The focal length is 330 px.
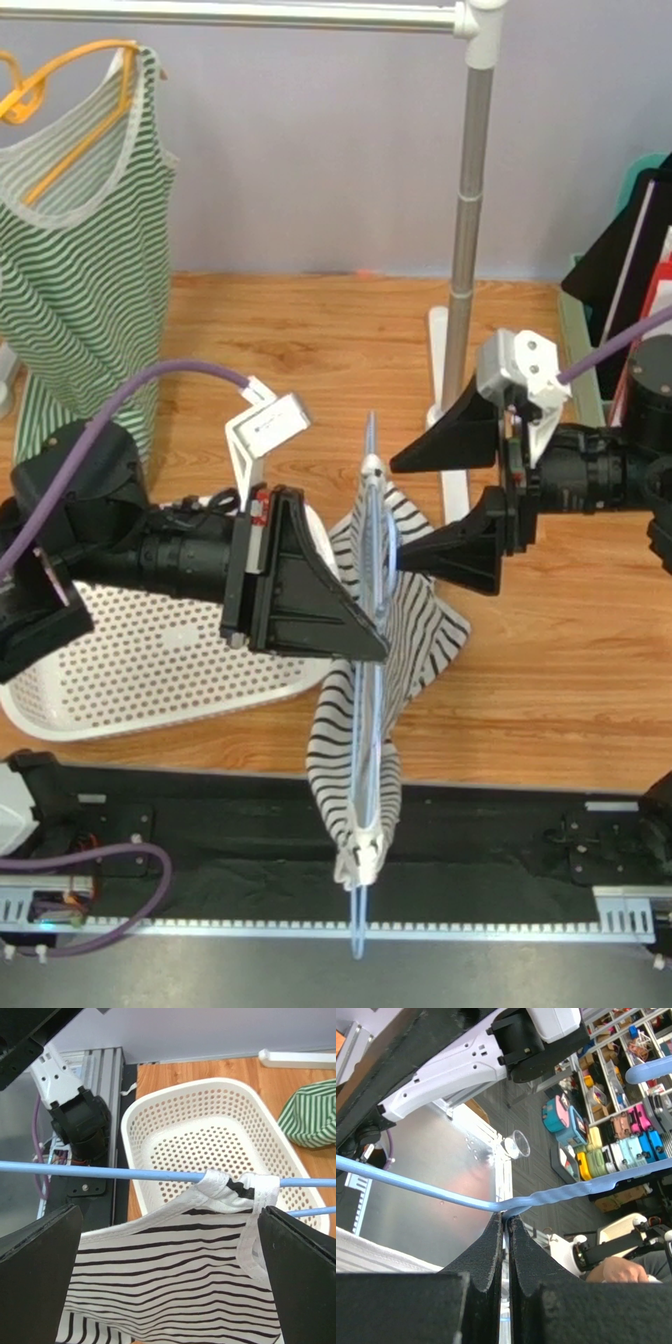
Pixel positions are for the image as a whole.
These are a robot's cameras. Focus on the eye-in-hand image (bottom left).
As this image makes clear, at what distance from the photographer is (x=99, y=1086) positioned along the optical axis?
74.7 cm

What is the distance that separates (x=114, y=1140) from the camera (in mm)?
653

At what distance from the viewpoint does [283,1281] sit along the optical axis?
117 millimetres

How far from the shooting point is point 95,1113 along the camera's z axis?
52.2cm

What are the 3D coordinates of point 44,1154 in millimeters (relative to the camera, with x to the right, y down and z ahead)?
(-238, -42, 642)

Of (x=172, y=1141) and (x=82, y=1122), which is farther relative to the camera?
(x=172, y=1141)

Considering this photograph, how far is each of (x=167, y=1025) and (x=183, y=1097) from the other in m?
0.254

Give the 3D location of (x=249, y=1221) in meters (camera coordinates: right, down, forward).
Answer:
(0.040, 0.022, 0.165)

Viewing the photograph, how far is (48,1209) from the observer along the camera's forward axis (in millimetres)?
577

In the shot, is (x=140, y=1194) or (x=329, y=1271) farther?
(x=140, y=1194)

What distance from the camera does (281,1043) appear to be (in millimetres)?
804

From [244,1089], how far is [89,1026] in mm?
413

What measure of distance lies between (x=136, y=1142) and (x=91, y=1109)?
10.8cm

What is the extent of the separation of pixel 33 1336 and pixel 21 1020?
114mm

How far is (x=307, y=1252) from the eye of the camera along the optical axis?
9.7 centimetres

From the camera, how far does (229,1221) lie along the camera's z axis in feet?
0.548

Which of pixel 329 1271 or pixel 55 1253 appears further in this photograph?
pixel 55 1253
